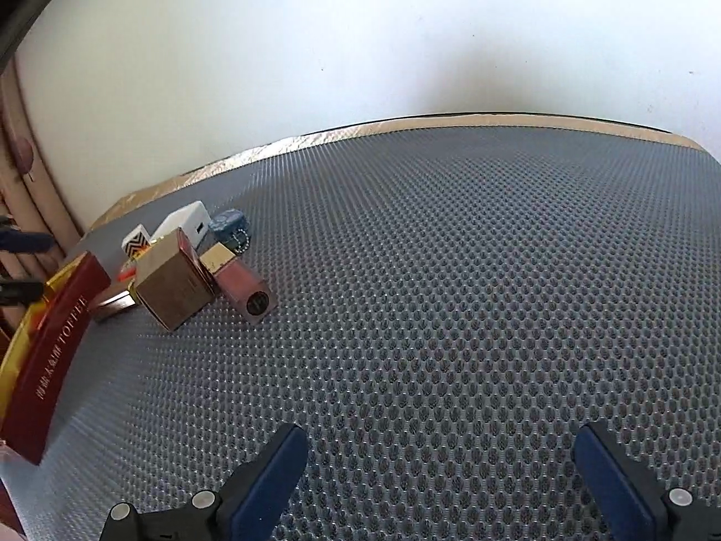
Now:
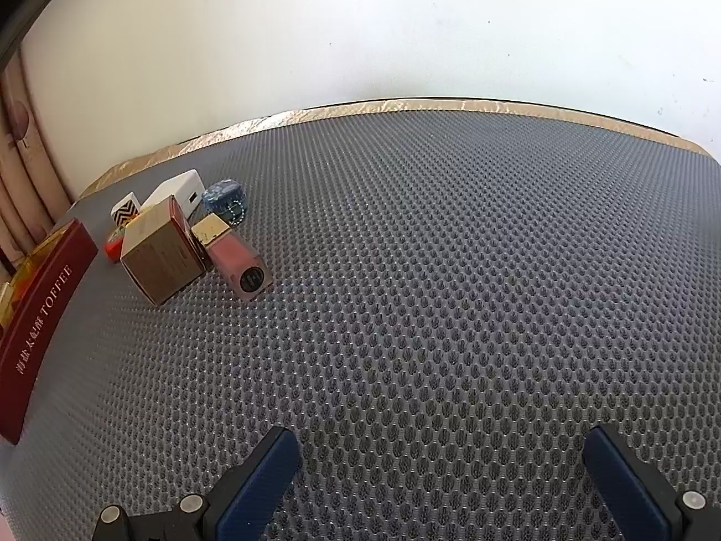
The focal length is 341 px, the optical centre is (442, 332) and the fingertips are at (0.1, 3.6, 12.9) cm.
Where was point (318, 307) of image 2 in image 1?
[319, 325]
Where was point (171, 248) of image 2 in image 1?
[181, 277]
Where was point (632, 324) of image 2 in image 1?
[620, 323]
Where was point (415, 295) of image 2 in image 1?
[408, 309]
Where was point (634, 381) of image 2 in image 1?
[623, 378]
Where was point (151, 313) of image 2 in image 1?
[165, 338]
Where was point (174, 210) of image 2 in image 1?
[182, 241]
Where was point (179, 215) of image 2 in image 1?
[186, 246]
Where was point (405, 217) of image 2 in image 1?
[399, 236]
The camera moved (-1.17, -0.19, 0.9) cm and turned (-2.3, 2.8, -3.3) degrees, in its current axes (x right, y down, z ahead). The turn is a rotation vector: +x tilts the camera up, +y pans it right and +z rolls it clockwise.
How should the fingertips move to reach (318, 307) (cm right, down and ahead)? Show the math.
In image 1: (319, 325)
Lens distortion: small
Corrected for the turn = (319, 325) rotated by (2.3, -2.8, 3.3) degrees = (301, 303)
Parallax in x = 301 − 318 = -17 px
Pixels from centre = 301 − 442 = -141 px
Depth = (focal length × move right − pixels from centre × move ahead) / parallax = (341 × (-1.17) − (-141) × 0.9) / (-17) = (-398.97 − (-126.9)) / (-17) = -272.07 / (-17) = 16.0 cm
Right of the camera ≈ -6.1 cm
Down from the camera ≈ -1.3 cm
Offset = (right, down, depth) − fingertips = (-6.1, -1.3, 16.0) − (0.1, 3.6, 12.9) = (-6.2, -4.9, 3.1) cm
Between the fingers? no
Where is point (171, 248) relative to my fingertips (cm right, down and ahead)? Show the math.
In image 1: (181, 277)
Lens distortion: too large to triangulate
Depth ≈ 14.7 cm
Right of the camera ≈ -15.8 cm
Down from the camera ≈ -4.9 cm
Offset = (right, down, depth) − fingertips = (-15.8, -4.9, 14.7) − (0.1, 3.6, 12.9) = (-15.9, -8.5, 1.8) cm
Between the fingers? no
